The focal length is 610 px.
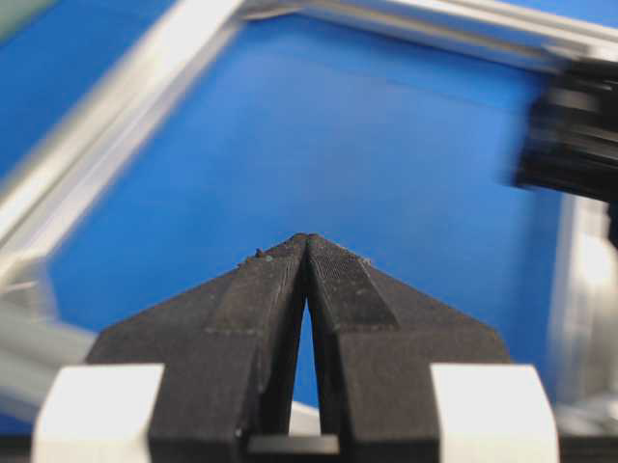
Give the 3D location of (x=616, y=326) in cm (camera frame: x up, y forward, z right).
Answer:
(-4.1, 25.0, 13.0)

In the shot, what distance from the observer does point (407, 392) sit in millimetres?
67

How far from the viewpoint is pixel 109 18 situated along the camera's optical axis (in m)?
0.428

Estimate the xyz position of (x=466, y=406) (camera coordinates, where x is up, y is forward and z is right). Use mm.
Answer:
(-19, 65, 18)

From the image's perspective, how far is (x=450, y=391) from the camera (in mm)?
67

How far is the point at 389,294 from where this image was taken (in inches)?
3.83

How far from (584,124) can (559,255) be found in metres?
0.134

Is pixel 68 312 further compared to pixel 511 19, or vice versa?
pixel 511 19

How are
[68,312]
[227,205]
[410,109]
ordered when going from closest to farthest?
[68,312], [227,205], [410,109]

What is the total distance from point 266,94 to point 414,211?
0.124 meters

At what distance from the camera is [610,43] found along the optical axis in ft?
1.295

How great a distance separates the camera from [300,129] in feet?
1.193

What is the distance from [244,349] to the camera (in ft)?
0.243

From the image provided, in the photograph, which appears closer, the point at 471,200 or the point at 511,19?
the point at 471,200

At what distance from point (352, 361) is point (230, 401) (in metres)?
0.015

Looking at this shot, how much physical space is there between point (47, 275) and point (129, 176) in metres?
0.072

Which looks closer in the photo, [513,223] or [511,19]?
[513,223]

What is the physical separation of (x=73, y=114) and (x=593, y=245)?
0.948 ft

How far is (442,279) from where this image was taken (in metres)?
0.299

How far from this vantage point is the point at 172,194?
1.064 ft

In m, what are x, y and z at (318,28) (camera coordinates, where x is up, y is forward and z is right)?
(0.141, 0.434, 0.014)

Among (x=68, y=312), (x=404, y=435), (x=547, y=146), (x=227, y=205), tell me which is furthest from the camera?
(x=227, y=205)

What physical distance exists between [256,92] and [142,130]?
0.078 m
